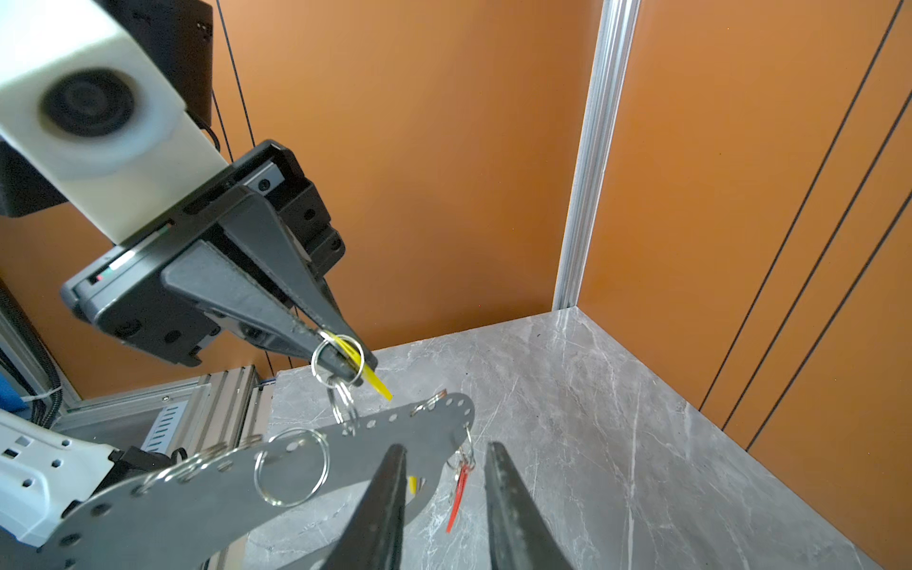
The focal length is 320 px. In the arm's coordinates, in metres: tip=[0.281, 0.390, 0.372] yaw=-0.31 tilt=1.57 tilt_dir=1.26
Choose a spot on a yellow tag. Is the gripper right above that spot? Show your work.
Yellow tag: pixel (353, 353)
Going straight down, the gripper lands: below the image
Gap right in the image ≈ -0.034 m
Gap up in the image ≈ 0.036 m
Image right, in the arm's axes = (cos(yaw), sin(yaw)) = (cos(-0.31), sin(-0.31)) = (0.952, -0.305)
Image up, in the arm's axes = (-sin(yaw), cos(yaw)) = (0.305, 0.952)
Move = gap right × image right + gap up × image up = -0.034 × (0.952, -0.305) + 0.036 × (0.305, 0.952) = (-0.021, 0.045) m
New position = tip + move = (0.281, 0.390) + (-0.021, 0.045) = (0.260, 0.435) m
Length of the move = √((-0.021)² + 0.045²) = 0.050 m
Lined up (within 0.02 m)? 0.050 ≥ 0.02, so no
